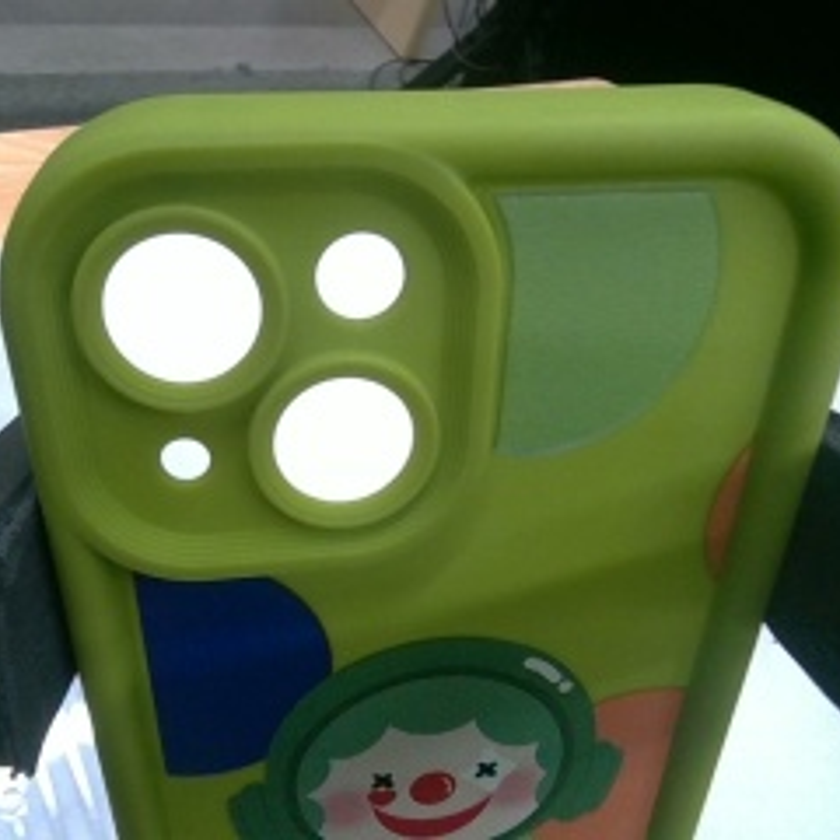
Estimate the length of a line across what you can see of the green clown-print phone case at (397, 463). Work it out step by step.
Actual size ≈ 7.5 cm
Edges: (36, 463), (806, 463)
Size in pixels = 806 - 36 = 770 px
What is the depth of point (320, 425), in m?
0.068
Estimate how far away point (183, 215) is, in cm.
6.0
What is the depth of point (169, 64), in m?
1.503
